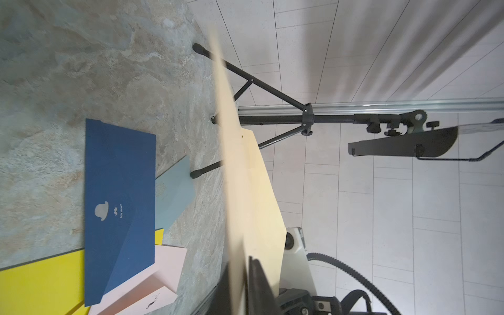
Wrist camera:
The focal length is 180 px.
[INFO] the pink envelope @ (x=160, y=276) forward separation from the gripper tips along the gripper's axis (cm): 16.3
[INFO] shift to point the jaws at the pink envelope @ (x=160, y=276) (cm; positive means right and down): -17.2, 26.3
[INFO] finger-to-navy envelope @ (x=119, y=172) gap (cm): 25.2
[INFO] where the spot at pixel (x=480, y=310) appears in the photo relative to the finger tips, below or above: below
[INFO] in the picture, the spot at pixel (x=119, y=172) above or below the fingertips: above
